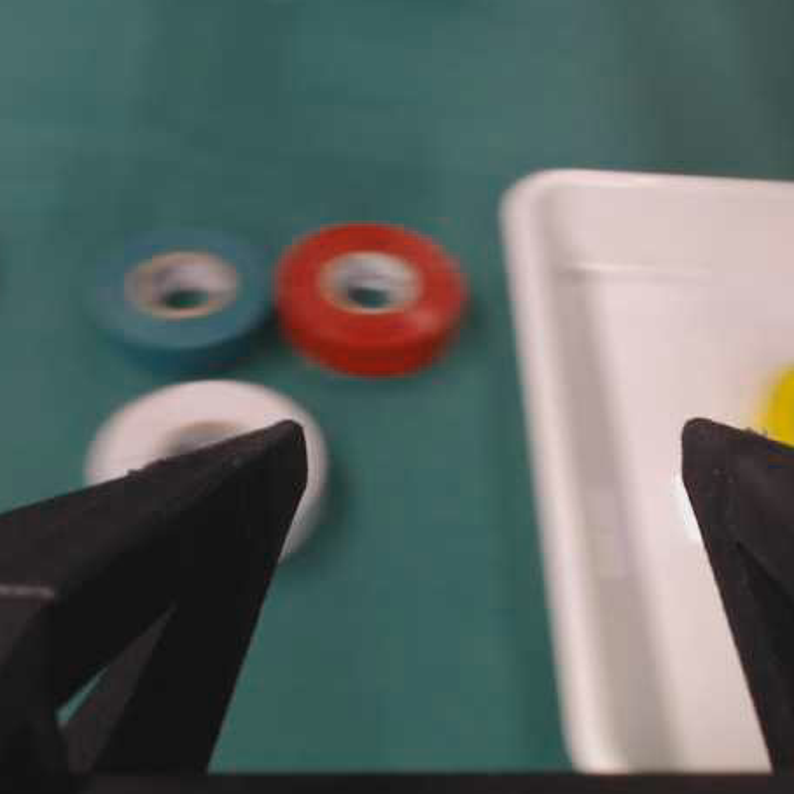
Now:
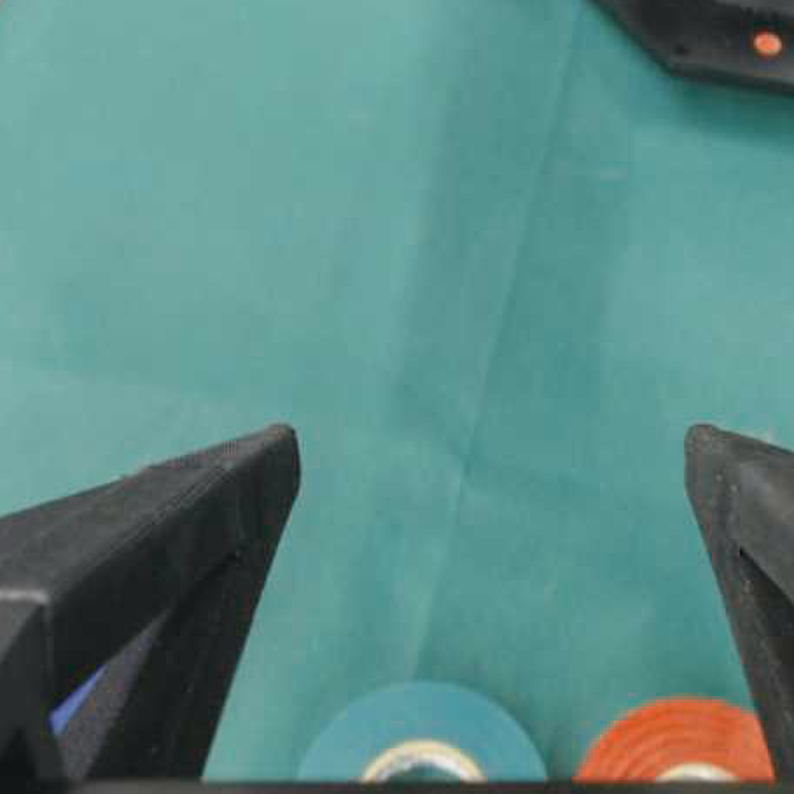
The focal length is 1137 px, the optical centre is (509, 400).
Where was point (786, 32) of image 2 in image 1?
out of view
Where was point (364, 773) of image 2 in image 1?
[150, 266]
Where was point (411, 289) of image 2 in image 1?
[167, 64]
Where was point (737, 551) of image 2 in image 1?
on the gripper
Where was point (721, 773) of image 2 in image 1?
[387, 253]
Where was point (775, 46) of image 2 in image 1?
out of view
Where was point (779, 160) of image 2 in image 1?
out of view
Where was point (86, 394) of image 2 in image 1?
out of view
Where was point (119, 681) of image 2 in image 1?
on the gripper
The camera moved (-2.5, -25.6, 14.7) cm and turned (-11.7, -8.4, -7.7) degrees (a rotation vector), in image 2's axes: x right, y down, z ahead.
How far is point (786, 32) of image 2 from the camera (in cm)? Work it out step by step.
In image 1: out of view, so can't triangulate
Estimated depth ≈ 41.6 cm
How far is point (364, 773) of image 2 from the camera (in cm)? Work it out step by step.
In image 1: (150, 266)
Lens distortion: small
With the camera's turn undone = (150, 266) rotated by (11.7, 8.4, 7.7) degrees = (350, -7)
Parallax in y = -7 - 773 = -780 px
Pixels from centre = -7 - 400 = -407 px
Depth = (focal length * move down - pixels from centre * move ahead) / parallax = (1137 * (-25.6) - (-407) * 14.7) / (-780) = (-29107.2 - (-5982.9)) / (-780) = -23124.3 / (-780) = 29.6 cm
